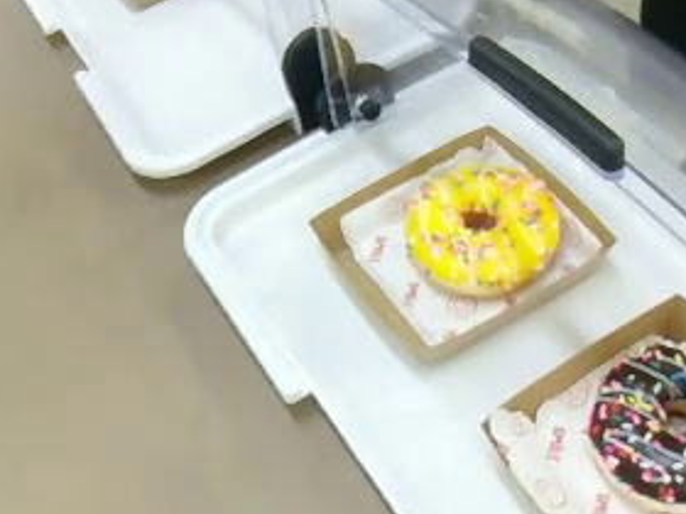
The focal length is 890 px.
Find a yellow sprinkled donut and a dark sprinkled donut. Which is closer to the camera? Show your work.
Yellow sprinkled donut: pixel (483, 228), depth ≈ 53.1 cm
Dark sprinkled donut: pixel (679, 419), depth ≈ 41.7 cm
Comparison: 41.7 < 53.1
Answer: dark sprinkled donut
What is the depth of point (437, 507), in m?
0.463
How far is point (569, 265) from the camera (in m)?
0.513
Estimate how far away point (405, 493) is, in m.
0.472
